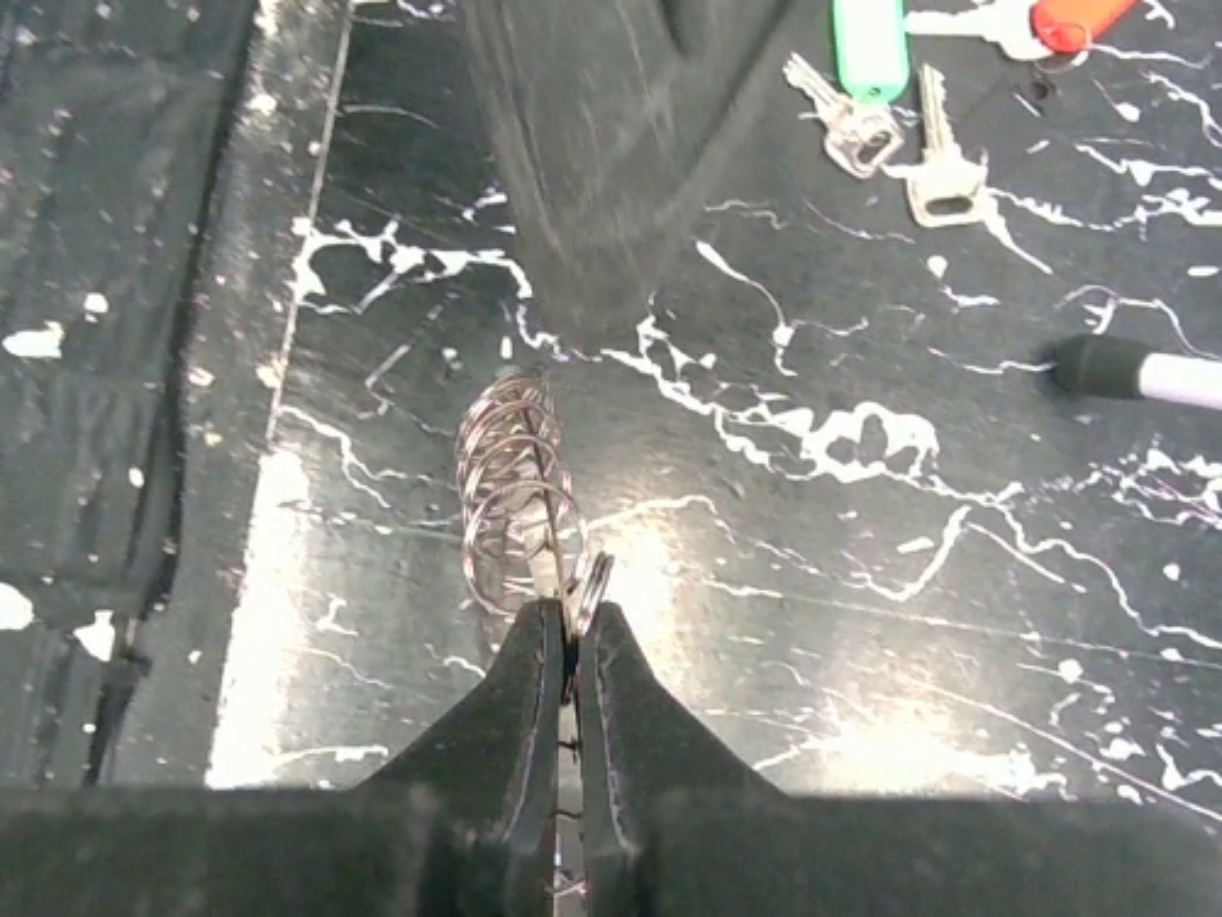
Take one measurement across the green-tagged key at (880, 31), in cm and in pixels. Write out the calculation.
Actual size ≈ 2.3 cm
Endpoints: (836, 36), (904, 29)
Size in the image = √((904 − 836)² + (36 − 29)²) = 68 px
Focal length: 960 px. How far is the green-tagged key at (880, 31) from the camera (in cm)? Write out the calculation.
Distance from the camera = focal length × actual size ÷ size in the image = 960 × 2.3 ÷ 68 = 32.5 cm
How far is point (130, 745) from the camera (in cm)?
27.1
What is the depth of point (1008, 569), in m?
0.303
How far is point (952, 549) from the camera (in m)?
0.301
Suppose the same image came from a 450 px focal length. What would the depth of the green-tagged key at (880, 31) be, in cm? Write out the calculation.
Distance from the camera = focal length × actual size ÷ size in the image = 450 × 2.3 ÷ 68 = 15.2 cm
